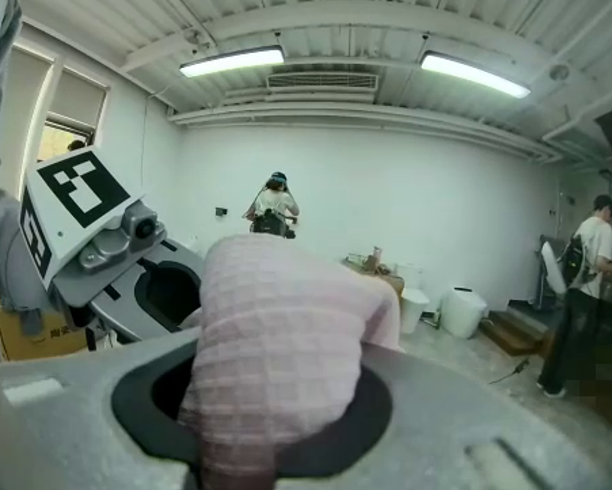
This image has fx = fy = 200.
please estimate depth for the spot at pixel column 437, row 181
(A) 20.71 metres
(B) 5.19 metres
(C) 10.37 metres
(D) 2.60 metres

D

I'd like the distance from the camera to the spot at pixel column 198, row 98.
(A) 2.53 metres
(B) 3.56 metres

A

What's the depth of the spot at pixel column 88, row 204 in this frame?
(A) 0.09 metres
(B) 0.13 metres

A

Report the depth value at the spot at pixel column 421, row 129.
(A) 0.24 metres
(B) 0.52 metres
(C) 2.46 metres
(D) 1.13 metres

C

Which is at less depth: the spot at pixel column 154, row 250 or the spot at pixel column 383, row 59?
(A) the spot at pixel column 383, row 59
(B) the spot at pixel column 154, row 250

B

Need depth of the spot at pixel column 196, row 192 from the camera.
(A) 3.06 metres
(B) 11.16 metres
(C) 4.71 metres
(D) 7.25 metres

A

